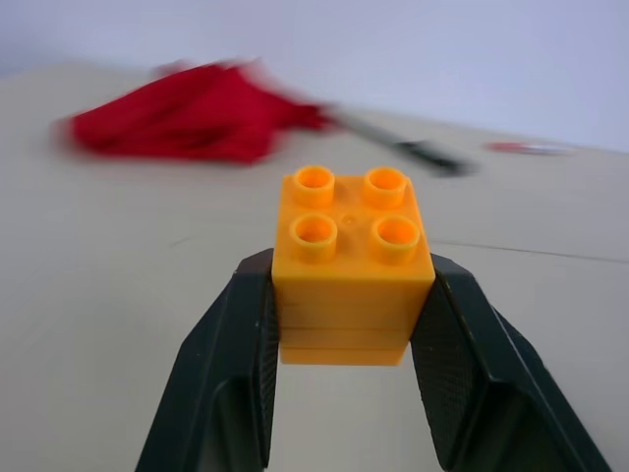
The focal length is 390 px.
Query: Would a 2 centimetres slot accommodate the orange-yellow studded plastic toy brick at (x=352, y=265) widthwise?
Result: no
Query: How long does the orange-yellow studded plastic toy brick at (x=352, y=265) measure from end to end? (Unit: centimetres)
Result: A ruler laid along the orange-yellow studded plastic toy brick at (x=352, y=265) would read about 4.7 centimetres.
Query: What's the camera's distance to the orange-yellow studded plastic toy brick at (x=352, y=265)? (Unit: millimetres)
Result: The camera is separated from the orange-yellow studded plastic toy brick at (x=352, y=265) by 76 millimetres.
